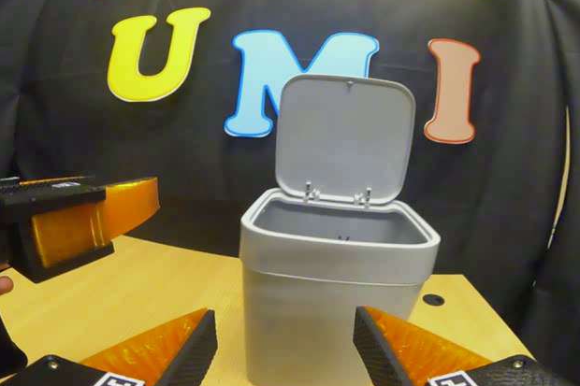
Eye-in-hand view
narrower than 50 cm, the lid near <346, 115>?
Yes
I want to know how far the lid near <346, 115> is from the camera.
About 39.9 cm
